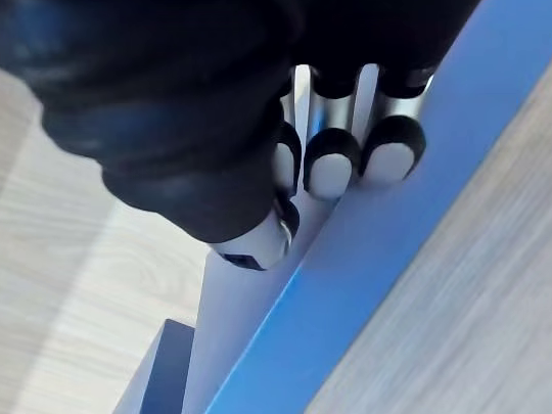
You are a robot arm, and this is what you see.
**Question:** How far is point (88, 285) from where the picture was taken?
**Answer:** 324 millimetres.

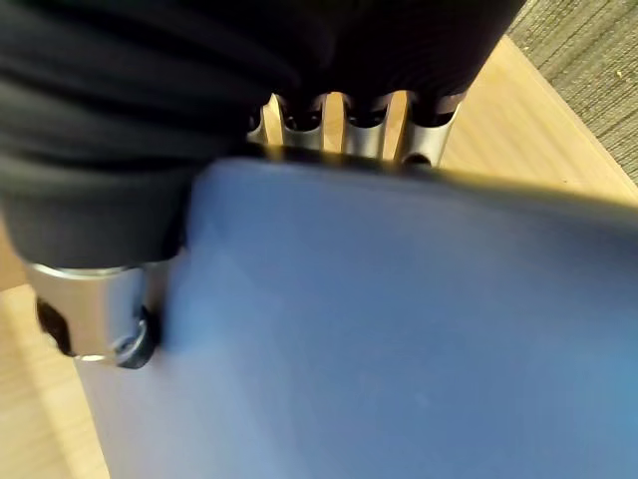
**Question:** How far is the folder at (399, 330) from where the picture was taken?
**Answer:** 59 millimetres.

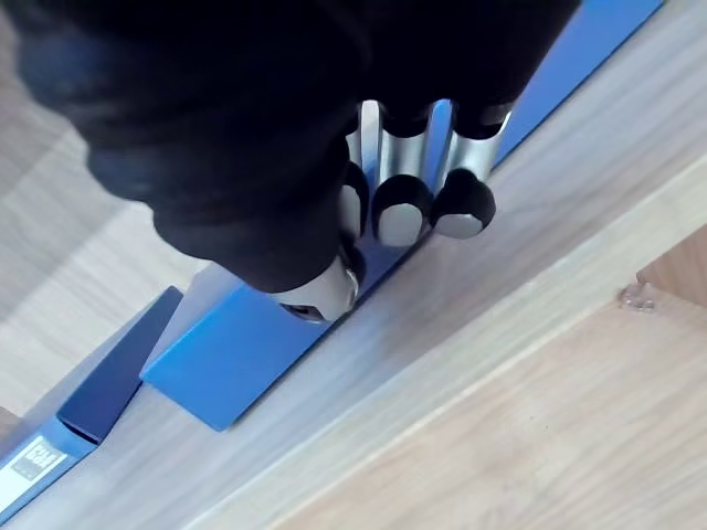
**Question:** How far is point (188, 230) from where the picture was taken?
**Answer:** 65 millimetres.

